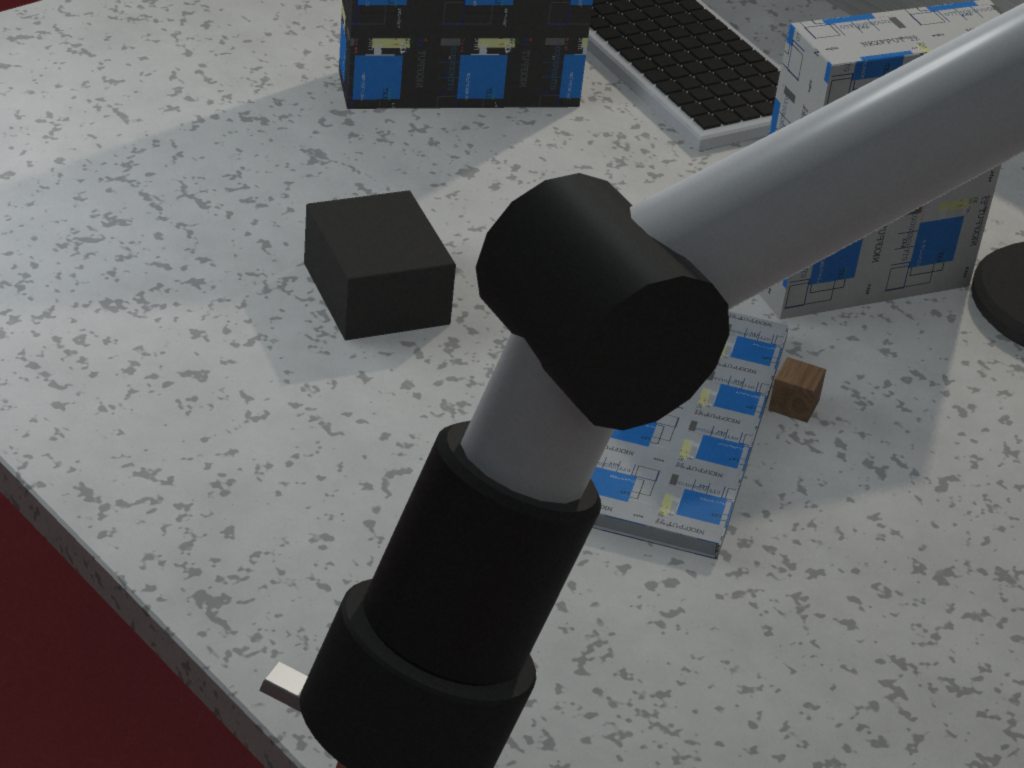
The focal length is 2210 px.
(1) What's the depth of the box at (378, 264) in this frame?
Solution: about 1.5 m
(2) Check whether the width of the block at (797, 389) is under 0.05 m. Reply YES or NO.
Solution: YES
